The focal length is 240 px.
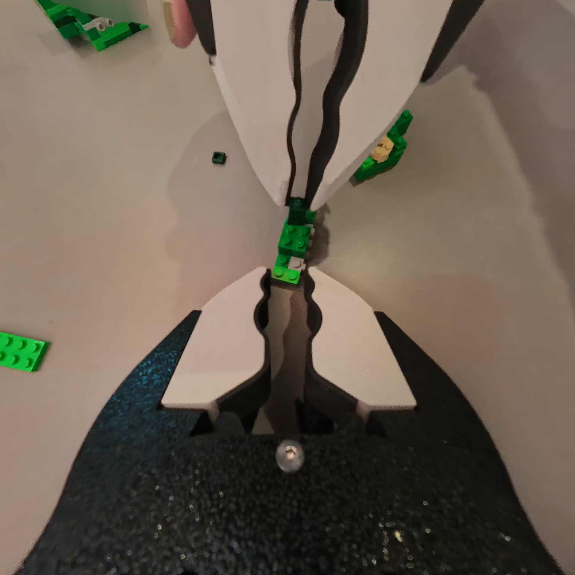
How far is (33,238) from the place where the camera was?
0.15 metres

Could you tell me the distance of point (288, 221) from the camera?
0.398 ft

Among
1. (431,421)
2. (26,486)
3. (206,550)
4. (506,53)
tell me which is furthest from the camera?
(506,53)

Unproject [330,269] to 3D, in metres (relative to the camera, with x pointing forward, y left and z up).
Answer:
(0.149, -0.027, 0.011)

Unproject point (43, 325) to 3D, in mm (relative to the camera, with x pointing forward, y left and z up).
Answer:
(139, 140, -22)

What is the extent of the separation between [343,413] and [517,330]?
136 millimetres

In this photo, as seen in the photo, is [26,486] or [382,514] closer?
[382,514]

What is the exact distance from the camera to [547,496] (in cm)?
11.6

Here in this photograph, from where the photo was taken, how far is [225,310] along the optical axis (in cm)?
9.5

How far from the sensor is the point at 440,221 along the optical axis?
0.517 feet

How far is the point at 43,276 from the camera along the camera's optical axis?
147 millimetres

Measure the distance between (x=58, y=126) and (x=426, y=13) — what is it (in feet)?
0.79

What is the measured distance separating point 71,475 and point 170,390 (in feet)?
0.07

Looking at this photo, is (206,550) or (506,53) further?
(506,53)

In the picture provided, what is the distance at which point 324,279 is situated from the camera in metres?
0.12

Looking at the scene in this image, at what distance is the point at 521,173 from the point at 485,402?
156 millimetres

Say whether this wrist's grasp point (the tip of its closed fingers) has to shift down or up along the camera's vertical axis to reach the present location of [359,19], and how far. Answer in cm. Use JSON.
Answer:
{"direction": "up", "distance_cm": 6.3}

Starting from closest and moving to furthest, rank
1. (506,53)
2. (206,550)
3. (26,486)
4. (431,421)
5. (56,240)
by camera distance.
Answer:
(206,550) < (431,421) < (26,486) < (56,240) < (506,53)

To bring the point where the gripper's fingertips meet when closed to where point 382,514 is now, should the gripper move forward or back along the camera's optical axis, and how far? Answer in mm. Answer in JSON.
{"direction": "back", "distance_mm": 102}

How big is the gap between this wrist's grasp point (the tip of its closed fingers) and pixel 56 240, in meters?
0.15

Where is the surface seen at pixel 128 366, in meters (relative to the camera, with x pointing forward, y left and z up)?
(0.133, 0.088, -0.044)

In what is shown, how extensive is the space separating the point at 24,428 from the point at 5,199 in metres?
0.15

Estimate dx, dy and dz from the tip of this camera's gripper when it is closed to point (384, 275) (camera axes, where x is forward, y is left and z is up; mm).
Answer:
(4, -59, -1)

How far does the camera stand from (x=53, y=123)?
17.9 cm

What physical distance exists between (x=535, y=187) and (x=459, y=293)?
9.9cm

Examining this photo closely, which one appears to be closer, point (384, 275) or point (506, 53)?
point (384, 275)

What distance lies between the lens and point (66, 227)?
156 millimetres
